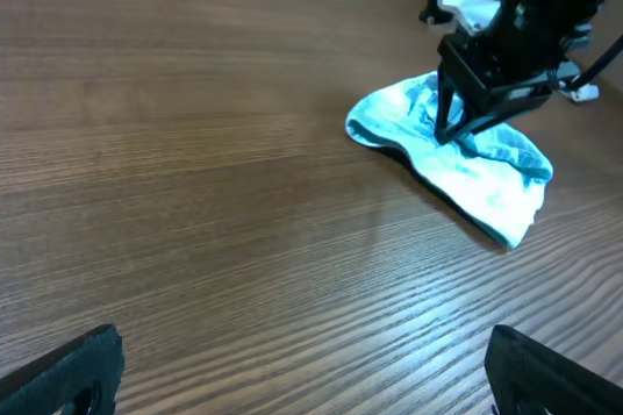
[request] Forward distance along the gripper's pointing direction, fingertips to the garment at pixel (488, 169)?
Options: 27.7 centimetres | 9.7 centimetres | 16.4 centimetres
[reply] 27.7 centimetres
[request] L/R offset to the garment from the tips?
Options: right: 17.7 centimetres | left: 17.7 centimetres
[reply] right: 17.7 centimetres
